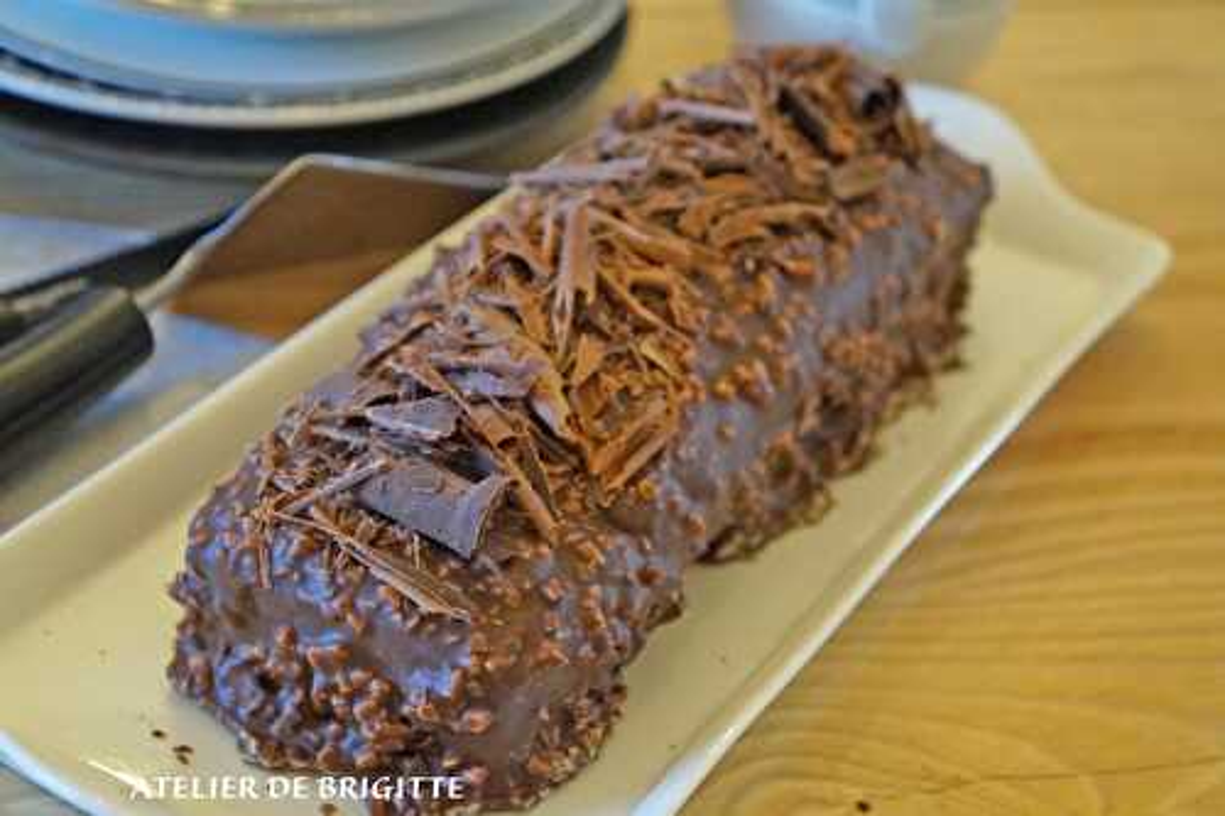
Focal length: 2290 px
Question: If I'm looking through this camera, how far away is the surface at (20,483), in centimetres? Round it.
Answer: About 54 cm

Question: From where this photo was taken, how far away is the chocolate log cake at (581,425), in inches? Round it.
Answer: About 19 in

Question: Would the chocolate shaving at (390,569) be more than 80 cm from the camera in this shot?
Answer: No

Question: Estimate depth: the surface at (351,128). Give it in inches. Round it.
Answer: About 25 in

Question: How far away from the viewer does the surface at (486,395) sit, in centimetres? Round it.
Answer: About 47 cm

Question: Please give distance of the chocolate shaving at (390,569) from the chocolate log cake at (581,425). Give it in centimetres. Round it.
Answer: About 6 cm

